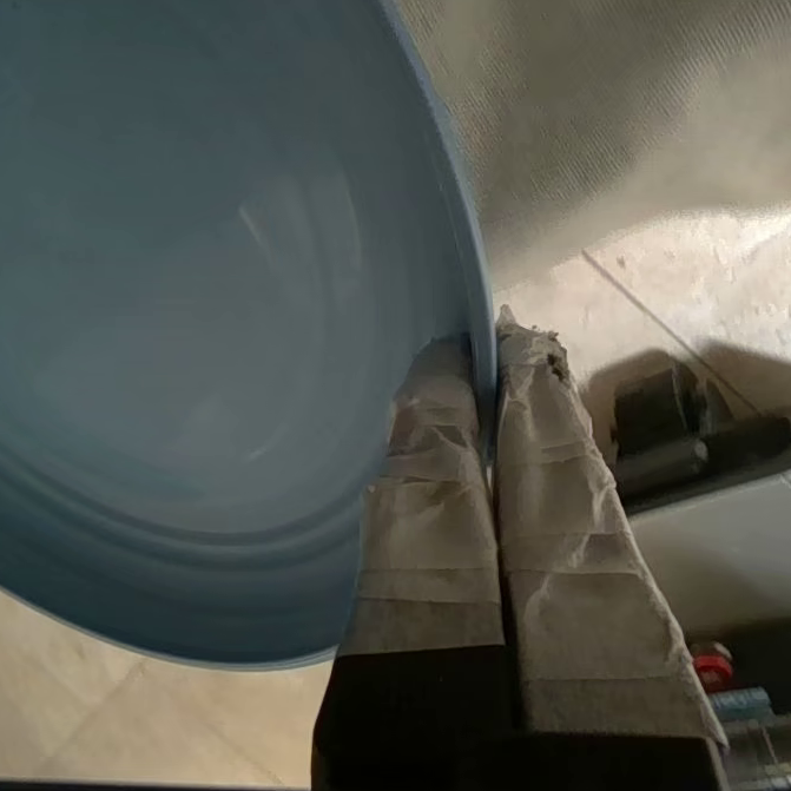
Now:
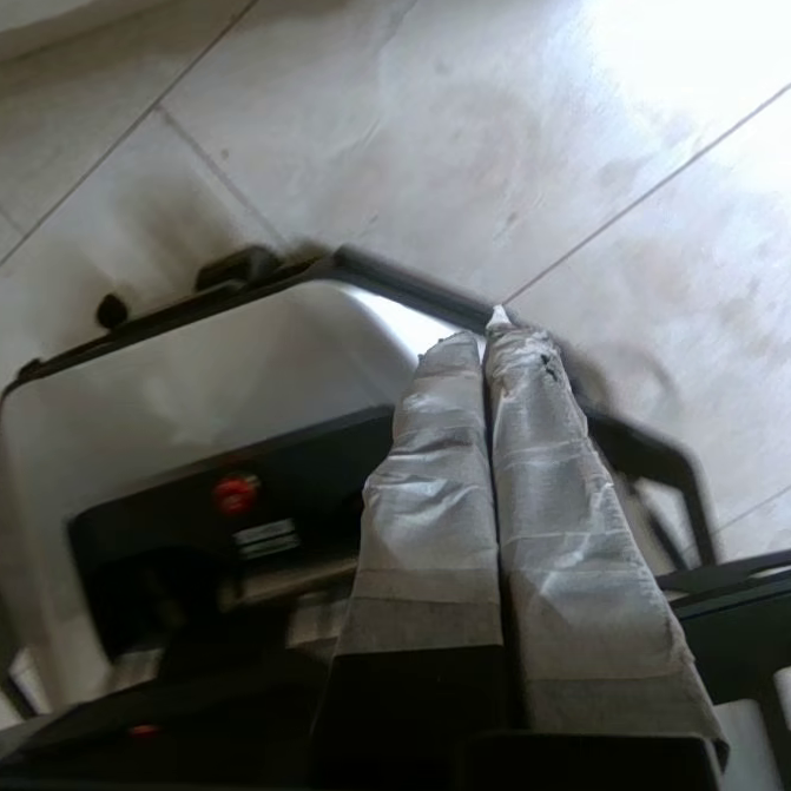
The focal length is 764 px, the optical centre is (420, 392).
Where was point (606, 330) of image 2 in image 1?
out of view
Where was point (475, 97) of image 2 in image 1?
out of view
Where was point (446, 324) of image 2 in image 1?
out of view
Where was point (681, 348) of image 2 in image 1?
out of view
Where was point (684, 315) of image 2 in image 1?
out of view
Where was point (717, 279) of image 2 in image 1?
out of view
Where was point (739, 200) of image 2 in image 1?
out of view
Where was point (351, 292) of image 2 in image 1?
out of view
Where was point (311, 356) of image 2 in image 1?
out of view
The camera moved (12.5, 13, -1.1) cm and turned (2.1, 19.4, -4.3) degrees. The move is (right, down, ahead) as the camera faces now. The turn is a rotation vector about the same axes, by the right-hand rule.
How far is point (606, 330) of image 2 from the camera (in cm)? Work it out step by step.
In image 1: out of view, so can't triangulate
Depth ≈ 70.9 cm
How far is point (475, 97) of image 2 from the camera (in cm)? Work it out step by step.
In image 1: out of view, so can't triangulate
Depth ≈ 63.5 cm
